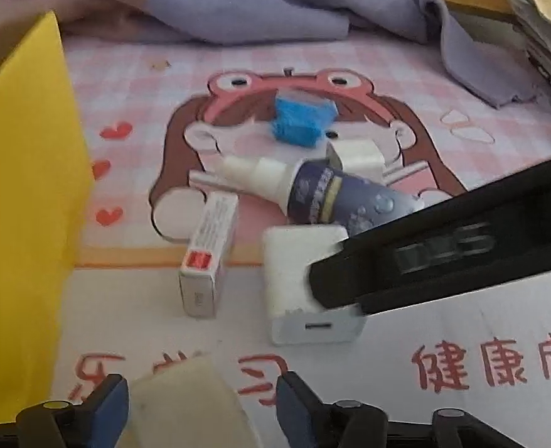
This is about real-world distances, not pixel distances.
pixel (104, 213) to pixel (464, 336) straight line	0.215 meters
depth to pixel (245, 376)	0.201 meters
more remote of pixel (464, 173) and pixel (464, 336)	Pixel (464, 173)
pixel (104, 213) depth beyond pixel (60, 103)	0.050 meters
